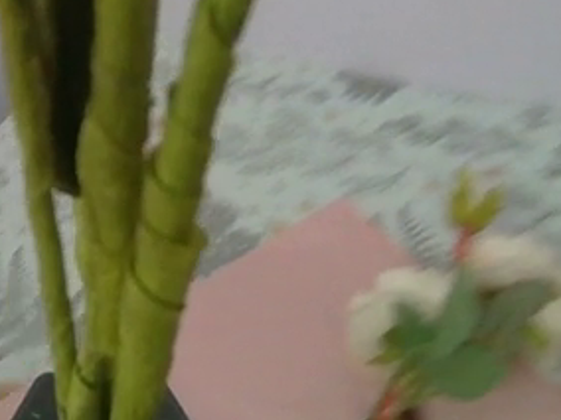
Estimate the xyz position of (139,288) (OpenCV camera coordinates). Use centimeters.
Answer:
(-1.1, 0.6, 6.8)

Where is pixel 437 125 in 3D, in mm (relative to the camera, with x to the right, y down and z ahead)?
(112, -65, 666)

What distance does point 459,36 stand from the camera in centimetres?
64.8

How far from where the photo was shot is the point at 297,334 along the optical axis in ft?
1.84

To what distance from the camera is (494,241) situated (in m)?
0.52

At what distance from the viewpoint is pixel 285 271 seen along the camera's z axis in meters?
0.60

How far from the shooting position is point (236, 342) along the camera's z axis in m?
0.56

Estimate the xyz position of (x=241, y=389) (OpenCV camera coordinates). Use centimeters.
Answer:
(-2.7, 10.9, 54.0)

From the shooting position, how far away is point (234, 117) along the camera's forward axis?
2.327 ft

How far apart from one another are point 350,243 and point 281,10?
21.8 centimetres

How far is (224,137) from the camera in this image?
27.42 inches

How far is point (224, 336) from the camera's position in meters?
0.57

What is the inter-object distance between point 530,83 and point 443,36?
6.8cm

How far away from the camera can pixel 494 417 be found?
0.51 metres
